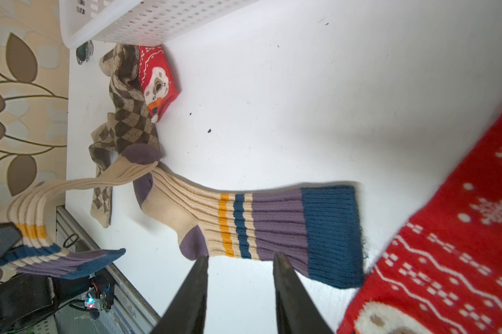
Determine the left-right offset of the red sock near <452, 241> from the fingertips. right: 13.3cm
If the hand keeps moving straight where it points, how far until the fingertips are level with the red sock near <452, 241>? 2.4cm
